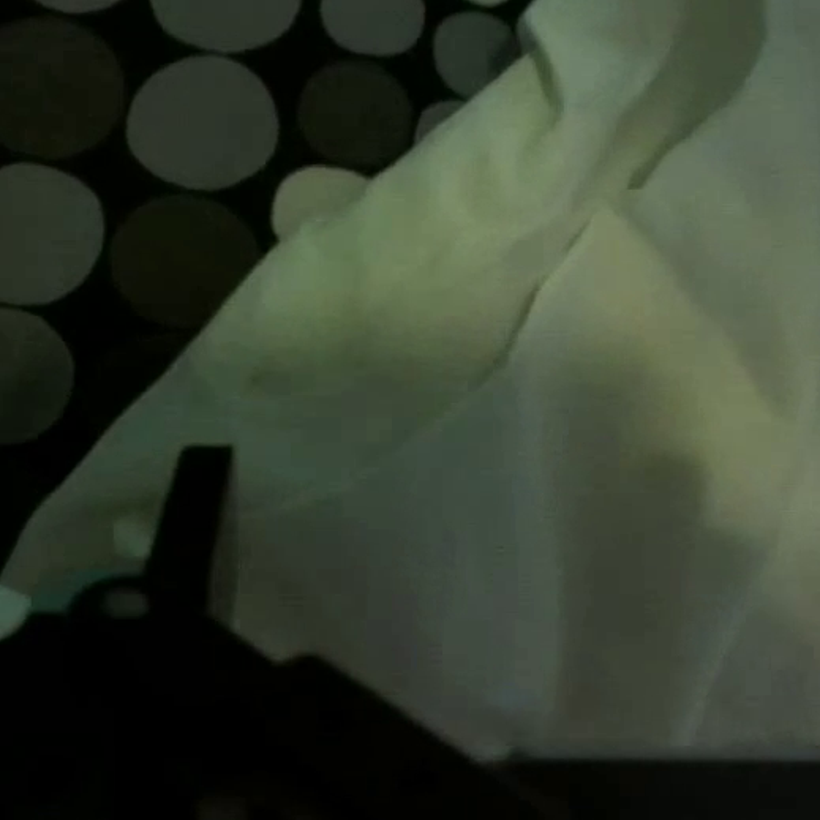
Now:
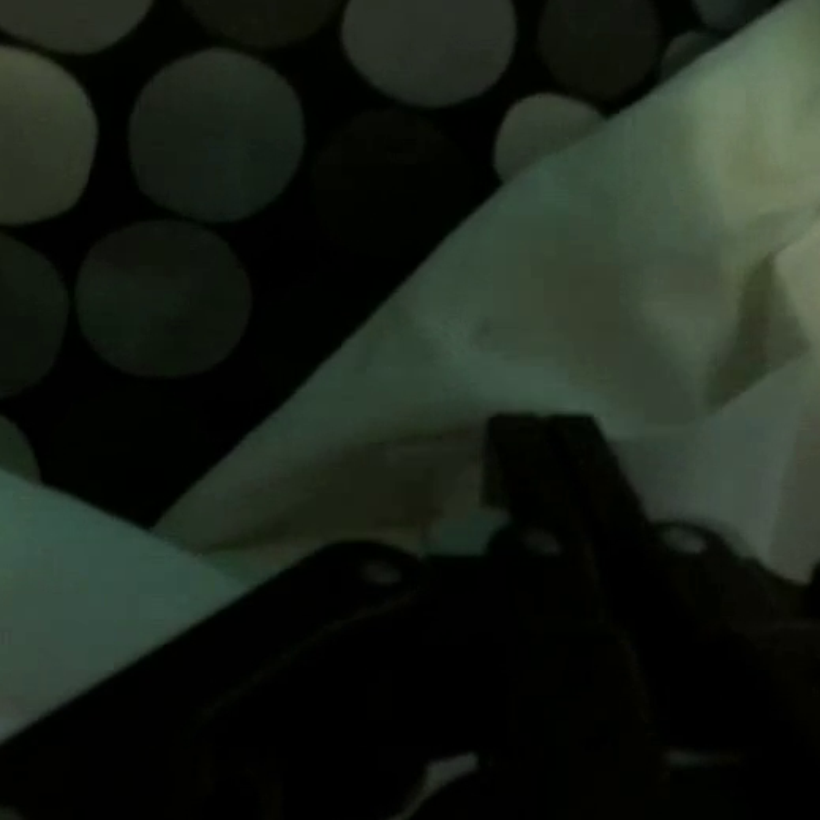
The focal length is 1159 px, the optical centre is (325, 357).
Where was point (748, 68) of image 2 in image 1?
[467, 115]
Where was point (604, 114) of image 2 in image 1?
[367, 177]
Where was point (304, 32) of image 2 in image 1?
[93, 141]
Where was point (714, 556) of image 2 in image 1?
on the gripper
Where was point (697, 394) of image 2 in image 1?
[455, 391]
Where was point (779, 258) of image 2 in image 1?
[523, 269]
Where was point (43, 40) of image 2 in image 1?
out of view
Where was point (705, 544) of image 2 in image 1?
on the gripper
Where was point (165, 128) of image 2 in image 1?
out of view
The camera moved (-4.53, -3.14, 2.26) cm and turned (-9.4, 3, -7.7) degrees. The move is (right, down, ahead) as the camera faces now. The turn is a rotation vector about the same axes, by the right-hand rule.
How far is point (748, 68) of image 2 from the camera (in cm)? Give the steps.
In image 1: (467, 115)
Lens distortion: small
Without the rotation = (467, 115) rotated by (9.4, -3, 7.7) degrees = (457, -71)
Parallax in x = 457 − 748 = -291 px
Pixels from centre = 457 − 325 = 132 px
Depth = (focal length × move right − pixels from centre × move ahead) / parallax = (1159 × (-4.53) − 132 × 2.26) / (-291) = (-5250.27 − 298.32) / (-291) = -5548.59 / (-291) = 19.1 cm
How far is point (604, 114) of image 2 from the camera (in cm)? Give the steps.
In image 1: (367, 177)
Lens distortion: small
Without the rotation = (367, 177) rotated by (9.4, -3, 7.7) degrees = (345, -20)
Parallax in x = 345 − 604 = -259 px
Pixels from centre = 345 − 325 = 20 px
Depth = (focal length × move right − pixels from centre × move ahead) / parallax = (1159 × (-4.53) − 20 × 2.26) / (-259) = (-5250.27 − 45.2) / (-259) = -5295.47 / (-259) = 20.4 cm
